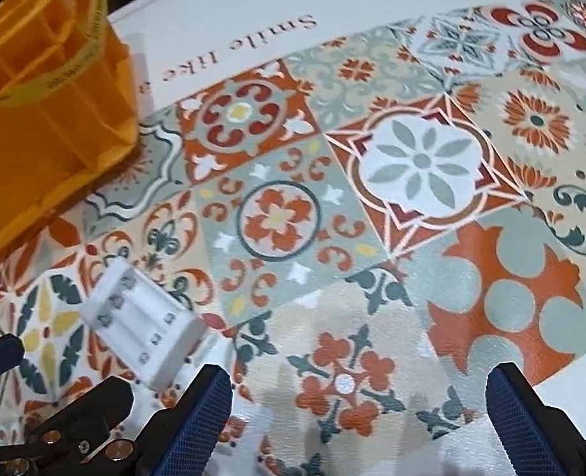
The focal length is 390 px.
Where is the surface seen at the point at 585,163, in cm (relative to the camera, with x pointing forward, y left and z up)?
(20.3, -18.7, 5.3)

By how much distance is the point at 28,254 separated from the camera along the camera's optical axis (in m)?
0.276

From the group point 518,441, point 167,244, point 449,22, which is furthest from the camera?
point 449,22

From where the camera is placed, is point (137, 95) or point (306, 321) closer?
point (306, 321)

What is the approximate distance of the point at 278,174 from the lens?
0.807ft

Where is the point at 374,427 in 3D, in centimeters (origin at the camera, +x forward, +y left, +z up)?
(16.7, -3.6, -8.8)

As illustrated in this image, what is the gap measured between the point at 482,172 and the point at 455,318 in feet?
0.302

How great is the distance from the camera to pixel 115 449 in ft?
0.250

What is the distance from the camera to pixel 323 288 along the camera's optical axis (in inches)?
8.06

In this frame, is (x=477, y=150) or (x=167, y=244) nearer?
(x=477, y=150)

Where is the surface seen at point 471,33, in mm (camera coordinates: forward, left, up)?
(281, -144, 179)

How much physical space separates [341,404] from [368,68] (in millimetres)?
235

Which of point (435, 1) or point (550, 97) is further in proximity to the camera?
point (435, 1)

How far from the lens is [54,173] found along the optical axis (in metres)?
0.266

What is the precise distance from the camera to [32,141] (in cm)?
23.1

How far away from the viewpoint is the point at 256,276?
21.7 cm

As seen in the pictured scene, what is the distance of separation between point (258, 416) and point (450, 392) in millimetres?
94

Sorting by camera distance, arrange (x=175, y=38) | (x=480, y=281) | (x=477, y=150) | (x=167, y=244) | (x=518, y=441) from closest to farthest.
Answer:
1. (x=518, y=441)
2. (x=480, y=281)
3. (x=477, y=150)
4. (x=167, y=244)
5. (x=175, y=38)

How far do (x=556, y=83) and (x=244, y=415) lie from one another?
0.313 metres

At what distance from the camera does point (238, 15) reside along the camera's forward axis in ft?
1.187

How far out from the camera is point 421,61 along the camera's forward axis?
0.892 ft

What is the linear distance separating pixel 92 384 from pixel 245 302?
4.49 inches

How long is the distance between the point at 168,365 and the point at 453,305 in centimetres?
15.0
